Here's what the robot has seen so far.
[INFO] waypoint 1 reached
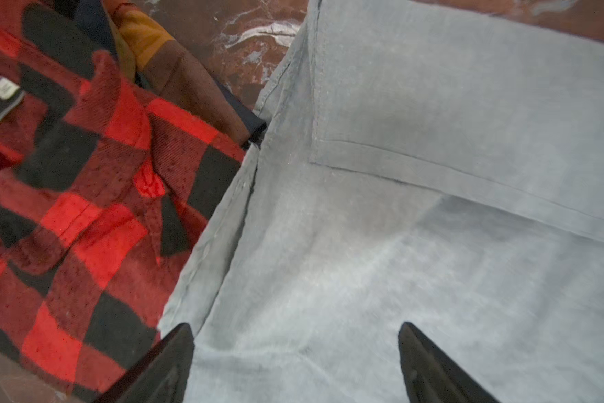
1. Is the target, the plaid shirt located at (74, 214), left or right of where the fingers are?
left
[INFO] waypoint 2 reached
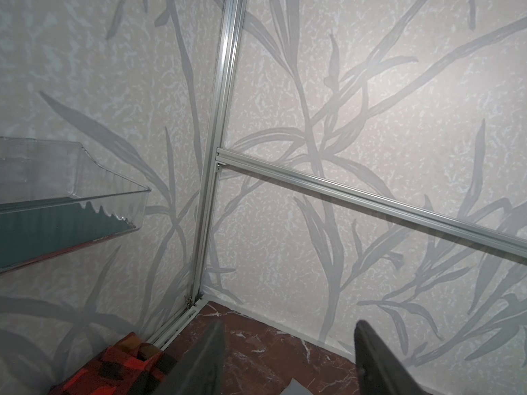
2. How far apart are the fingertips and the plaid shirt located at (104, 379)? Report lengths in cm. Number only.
41.3
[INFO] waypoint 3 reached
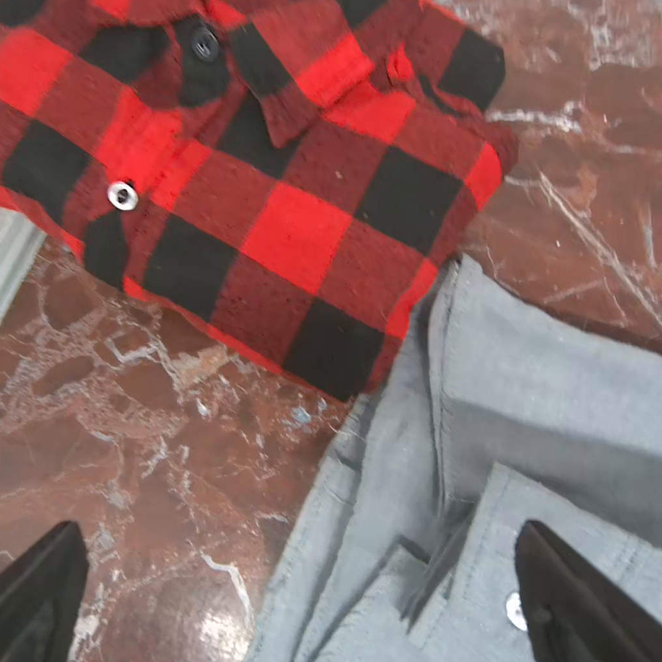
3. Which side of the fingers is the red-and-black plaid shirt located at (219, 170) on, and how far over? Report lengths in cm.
3.5 left
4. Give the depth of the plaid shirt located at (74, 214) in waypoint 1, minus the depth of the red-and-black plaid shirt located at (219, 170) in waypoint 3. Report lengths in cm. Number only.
-7.6
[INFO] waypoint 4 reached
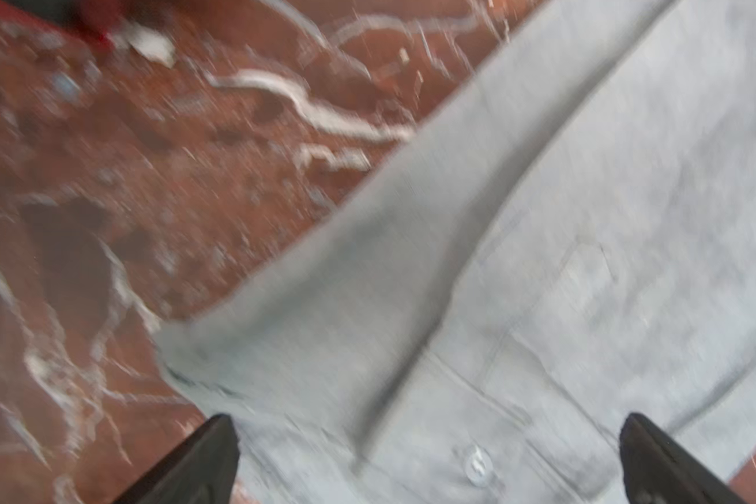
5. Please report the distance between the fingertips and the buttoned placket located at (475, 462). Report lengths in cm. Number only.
12.1
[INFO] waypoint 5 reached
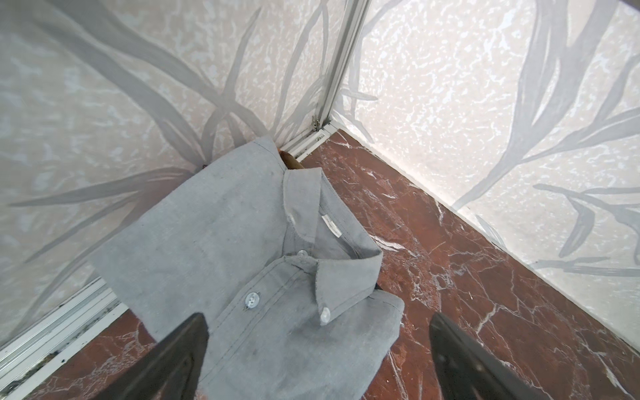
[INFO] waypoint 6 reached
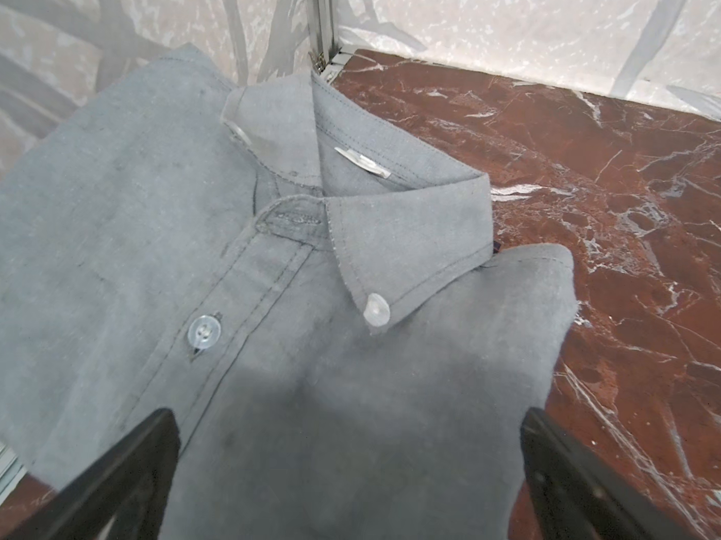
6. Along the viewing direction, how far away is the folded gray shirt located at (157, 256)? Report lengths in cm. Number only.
16.1
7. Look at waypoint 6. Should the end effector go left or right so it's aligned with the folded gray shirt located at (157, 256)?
left
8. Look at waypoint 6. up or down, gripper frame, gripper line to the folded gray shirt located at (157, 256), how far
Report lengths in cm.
0.7 up
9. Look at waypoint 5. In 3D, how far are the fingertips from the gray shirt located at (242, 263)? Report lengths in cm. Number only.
14.3
